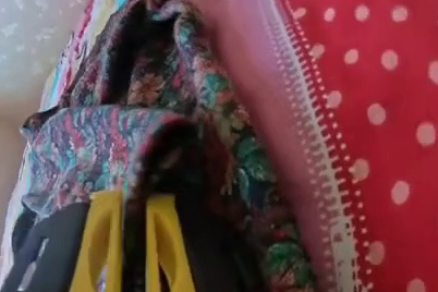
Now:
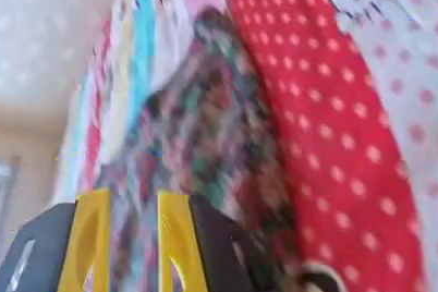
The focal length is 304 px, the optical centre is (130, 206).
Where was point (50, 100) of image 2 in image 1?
[21, 85]
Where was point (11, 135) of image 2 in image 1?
out of view
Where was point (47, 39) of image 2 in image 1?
[25, 17]
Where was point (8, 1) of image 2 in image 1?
out of view
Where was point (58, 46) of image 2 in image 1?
[36, 25]
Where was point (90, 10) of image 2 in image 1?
out of view
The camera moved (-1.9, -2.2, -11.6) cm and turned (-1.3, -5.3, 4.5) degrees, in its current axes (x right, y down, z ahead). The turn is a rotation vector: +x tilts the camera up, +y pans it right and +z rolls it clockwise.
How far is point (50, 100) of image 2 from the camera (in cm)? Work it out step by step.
In image 1: (21, 85)
Lens distortion: too large to triangulate
Depth ≈ 148.7 cm
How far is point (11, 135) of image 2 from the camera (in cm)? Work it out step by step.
In image 1: out of view, so can't triangulate
Depth ≈ 165.7 cm
